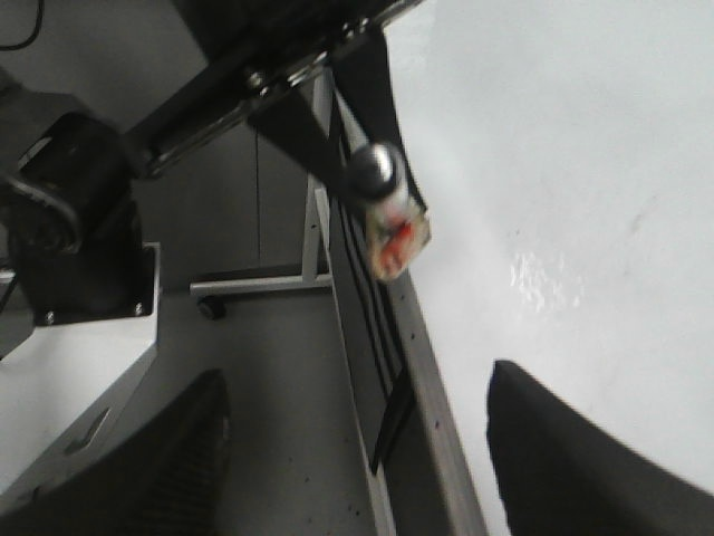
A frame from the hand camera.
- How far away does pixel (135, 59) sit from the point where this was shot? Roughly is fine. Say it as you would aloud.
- Eighty-six centimetres
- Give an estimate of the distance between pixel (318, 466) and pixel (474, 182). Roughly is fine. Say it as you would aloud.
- Ninety-three centimetres
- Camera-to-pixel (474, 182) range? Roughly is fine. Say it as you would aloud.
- Forty-one centimetres
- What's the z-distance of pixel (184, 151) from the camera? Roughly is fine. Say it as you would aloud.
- Twenty-two centimetres
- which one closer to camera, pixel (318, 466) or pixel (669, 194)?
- Pixel (669, 194)
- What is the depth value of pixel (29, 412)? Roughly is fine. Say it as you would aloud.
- Forty-five centimetres
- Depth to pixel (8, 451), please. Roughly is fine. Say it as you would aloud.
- Forty-three centimetres
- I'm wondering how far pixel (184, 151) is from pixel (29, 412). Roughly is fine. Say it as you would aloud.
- Thirty-five centimetres
